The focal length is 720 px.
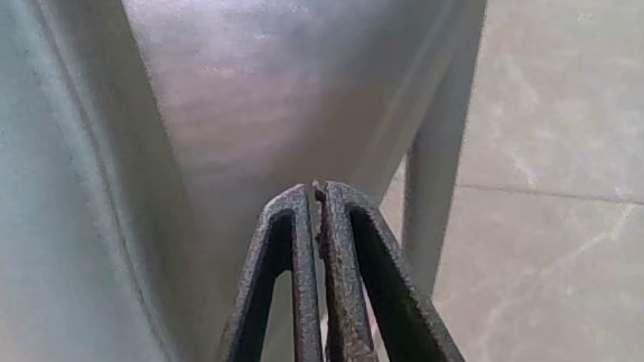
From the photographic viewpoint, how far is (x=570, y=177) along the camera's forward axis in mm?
1065

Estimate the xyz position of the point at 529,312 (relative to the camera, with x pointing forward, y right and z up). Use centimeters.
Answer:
(90.0, 25.6, -16.4)

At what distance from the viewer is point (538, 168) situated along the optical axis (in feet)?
3.54

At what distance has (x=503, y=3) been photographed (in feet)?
4.60

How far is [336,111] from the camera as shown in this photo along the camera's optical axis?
25.5 centimetres

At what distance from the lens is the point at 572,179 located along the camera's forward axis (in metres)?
1.06

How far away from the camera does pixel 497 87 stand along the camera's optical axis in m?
1.22

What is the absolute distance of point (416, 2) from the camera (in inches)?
10.84

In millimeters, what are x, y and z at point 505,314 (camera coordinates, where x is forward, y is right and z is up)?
(899, 227, -167)

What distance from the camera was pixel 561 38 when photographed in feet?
4.29

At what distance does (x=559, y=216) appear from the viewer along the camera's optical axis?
101.2 centimetres
